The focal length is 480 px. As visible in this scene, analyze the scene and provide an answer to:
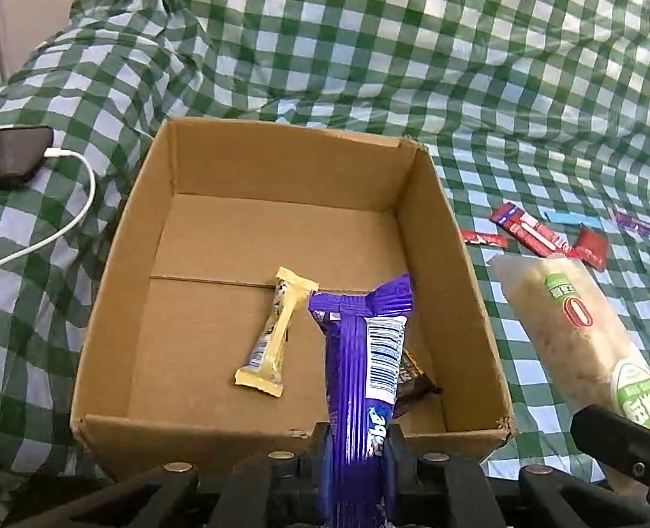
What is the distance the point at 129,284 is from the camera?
0.368 m

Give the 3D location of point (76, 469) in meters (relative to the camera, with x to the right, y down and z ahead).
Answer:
(-0.211, 0.163, 0.328)

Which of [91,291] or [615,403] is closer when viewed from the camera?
[615,403]

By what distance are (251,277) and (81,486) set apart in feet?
0.830

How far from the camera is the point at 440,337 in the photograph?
0.408 metres

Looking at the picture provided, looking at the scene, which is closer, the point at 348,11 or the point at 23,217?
the point at 23,217

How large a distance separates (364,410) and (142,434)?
16.4cm

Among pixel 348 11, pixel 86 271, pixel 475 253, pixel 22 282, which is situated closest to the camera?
pixel 22 282

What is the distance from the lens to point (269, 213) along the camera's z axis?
0.535 metres

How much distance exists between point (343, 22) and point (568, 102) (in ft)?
1.354

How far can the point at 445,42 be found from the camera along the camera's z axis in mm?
689

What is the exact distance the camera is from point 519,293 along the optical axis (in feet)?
0.634

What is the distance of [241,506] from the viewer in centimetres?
7.4

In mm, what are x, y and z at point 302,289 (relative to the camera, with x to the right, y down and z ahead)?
(-20, 23, 428)

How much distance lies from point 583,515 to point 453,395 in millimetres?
308

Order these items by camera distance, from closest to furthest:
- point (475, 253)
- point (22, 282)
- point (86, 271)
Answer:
1. point (22, 282)
2. point (86, 271)
3. point (475, 253)

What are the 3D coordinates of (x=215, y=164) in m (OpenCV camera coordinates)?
(-0.121, -0.112, 0.509)

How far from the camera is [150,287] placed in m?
0.433

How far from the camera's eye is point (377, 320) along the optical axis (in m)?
0.157

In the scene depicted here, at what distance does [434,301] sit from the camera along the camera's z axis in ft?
1.411

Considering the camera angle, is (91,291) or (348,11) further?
(348,11)

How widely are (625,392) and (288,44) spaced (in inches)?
27.35

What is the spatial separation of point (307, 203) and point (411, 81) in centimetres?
32.6
